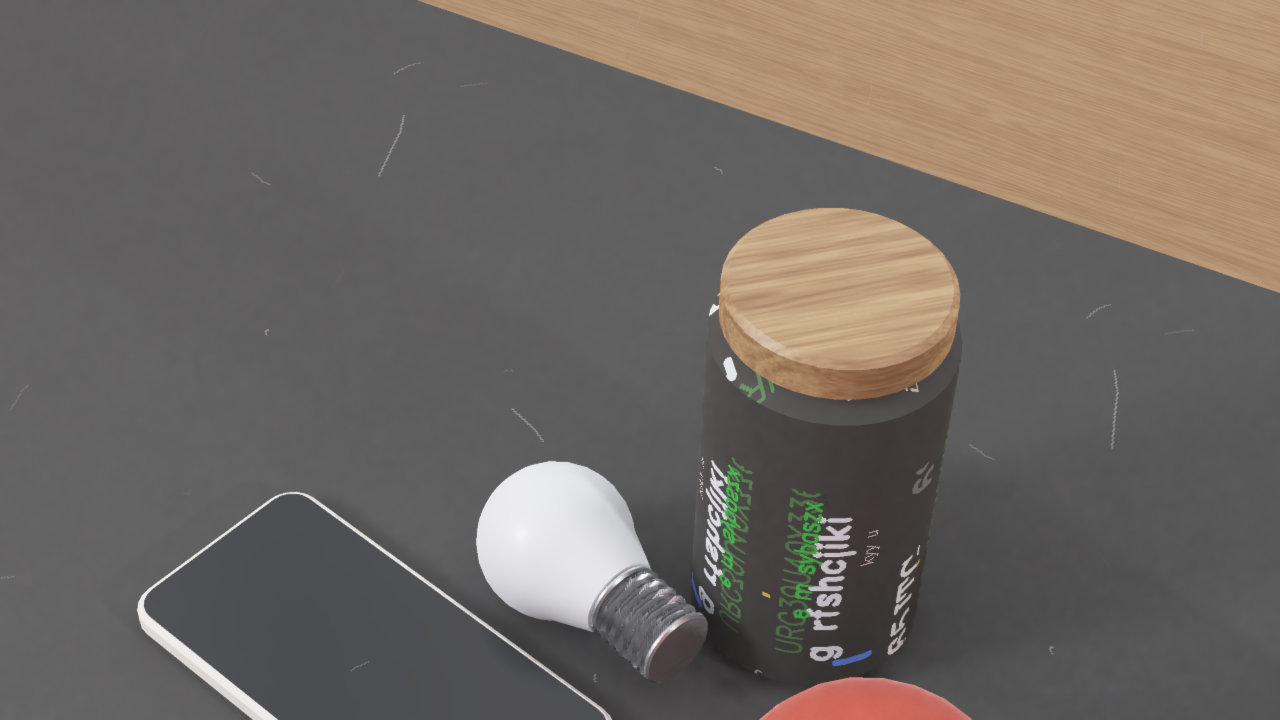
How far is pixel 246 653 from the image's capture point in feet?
2.203

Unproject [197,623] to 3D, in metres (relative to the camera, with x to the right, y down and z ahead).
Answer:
(-0.136, 0.081, 0.679)

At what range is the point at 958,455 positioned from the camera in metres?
0.749

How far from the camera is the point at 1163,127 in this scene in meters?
2.210

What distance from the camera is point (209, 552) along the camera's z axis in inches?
27.55

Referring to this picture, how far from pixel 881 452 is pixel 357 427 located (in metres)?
0.220

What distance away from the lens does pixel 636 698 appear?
67.3 cm

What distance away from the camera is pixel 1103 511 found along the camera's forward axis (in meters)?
0.733

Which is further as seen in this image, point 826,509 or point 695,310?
point 695,310

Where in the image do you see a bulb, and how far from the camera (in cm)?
[584,566], 66.0 cm

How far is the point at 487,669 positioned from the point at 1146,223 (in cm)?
154.5

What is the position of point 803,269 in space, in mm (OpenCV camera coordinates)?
(45, -25, 607)

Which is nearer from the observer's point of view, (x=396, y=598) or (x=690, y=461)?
(x=396, y=598)

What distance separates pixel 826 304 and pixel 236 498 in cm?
23.2

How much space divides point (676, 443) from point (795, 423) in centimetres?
15.8

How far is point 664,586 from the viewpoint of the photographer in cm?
66.6

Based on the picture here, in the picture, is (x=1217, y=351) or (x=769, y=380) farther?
(x=1217, y=351)

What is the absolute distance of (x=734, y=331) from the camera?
0.597 meters
